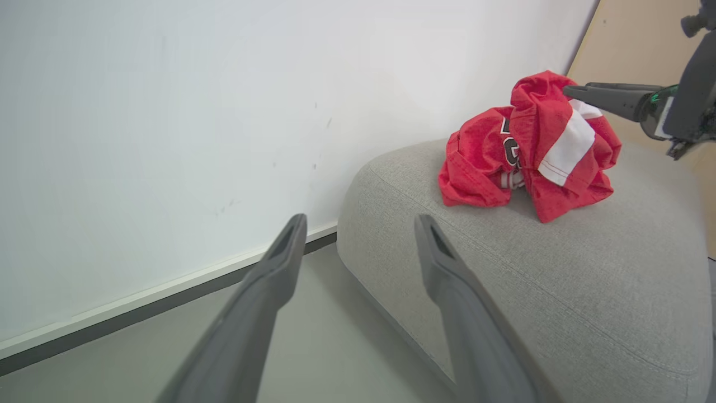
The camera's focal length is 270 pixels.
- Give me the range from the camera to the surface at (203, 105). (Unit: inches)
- 15.9 inches.
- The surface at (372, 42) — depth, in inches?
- 20.8 inches.
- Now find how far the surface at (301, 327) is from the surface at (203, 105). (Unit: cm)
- 44.6 centimeters.
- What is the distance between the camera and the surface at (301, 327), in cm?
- 55.6 centimeters.
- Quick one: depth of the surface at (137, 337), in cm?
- 47.8 centimeters.
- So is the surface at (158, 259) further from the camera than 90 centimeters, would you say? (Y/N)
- N.
